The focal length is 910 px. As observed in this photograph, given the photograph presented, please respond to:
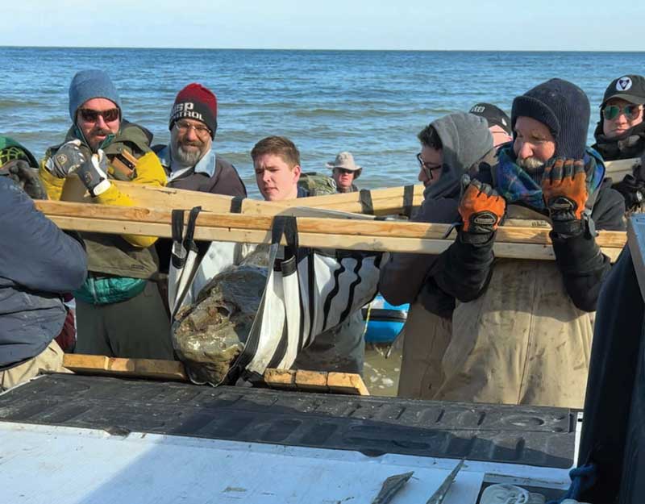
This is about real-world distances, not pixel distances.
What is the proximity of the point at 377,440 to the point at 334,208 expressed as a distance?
2007mm

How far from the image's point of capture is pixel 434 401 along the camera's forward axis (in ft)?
10.2

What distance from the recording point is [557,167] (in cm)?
308

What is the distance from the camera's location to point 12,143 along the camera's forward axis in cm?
448

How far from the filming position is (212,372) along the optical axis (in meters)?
3.46

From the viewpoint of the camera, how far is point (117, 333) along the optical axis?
4.56 m

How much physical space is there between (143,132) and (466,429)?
2705 millimetres

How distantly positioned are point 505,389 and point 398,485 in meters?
1.20

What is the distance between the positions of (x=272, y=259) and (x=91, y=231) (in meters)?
0.94

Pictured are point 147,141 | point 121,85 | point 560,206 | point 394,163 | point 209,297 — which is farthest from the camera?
point 121,85

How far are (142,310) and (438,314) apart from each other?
154cm

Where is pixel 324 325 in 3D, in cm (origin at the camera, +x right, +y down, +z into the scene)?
(1, 31, 391)

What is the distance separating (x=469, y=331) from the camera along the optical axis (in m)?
3.49

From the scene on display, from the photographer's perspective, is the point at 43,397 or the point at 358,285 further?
the point at 358,285

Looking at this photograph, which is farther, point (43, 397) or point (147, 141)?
point (147, 141)

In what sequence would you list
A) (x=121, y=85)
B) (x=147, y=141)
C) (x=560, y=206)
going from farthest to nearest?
1. (x=121, y=85)
2. (x=147, y=141)
3. (x=560, y=206)

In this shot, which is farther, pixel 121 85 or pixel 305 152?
pixel 121 85

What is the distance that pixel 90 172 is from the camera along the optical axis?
13.3ft

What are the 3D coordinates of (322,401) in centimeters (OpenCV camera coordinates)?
(0, 52, 318)

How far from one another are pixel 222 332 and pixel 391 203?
1441 millimetres

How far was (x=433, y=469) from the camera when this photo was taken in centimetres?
246

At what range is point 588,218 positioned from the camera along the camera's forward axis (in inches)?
125

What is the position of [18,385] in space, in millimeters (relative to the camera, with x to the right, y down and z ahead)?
(-1114, 491, 3350)
